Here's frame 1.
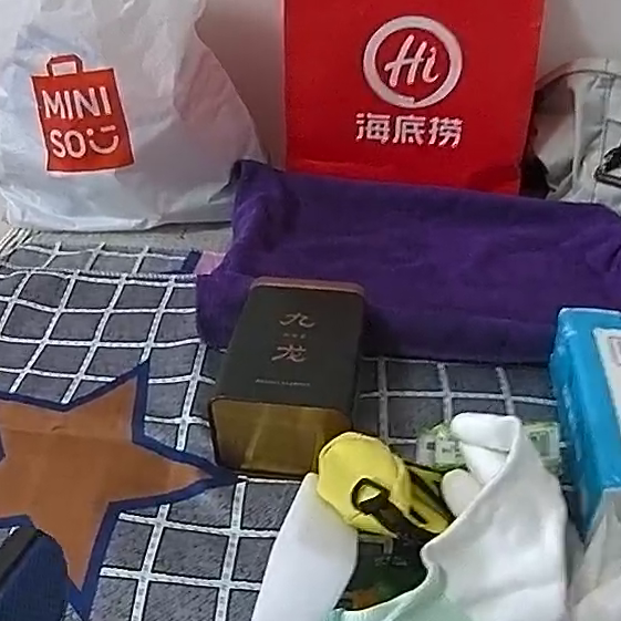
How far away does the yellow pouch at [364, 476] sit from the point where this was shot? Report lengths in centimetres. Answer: 31.2 cm
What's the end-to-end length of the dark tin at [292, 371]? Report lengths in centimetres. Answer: 12.8 cm
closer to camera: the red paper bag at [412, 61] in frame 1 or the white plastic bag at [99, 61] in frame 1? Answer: the white plastic bag
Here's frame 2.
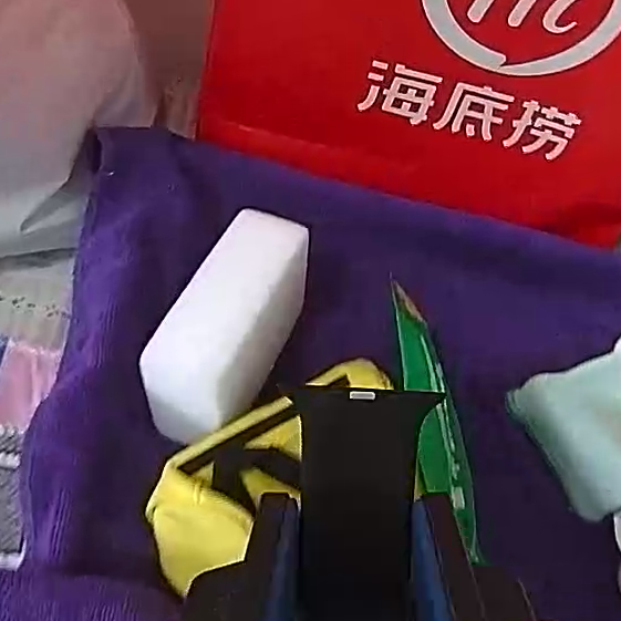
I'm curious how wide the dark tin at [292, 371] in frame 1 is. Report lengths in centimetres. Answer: 7.8 cm
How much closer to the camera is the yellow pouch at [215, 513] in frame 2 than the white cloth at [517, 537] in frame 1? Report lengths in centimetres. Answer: 9.9 cm
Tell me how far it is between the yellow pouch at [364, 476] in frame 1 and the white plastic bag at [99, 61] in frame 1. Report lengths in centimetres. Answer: 38.8 cm
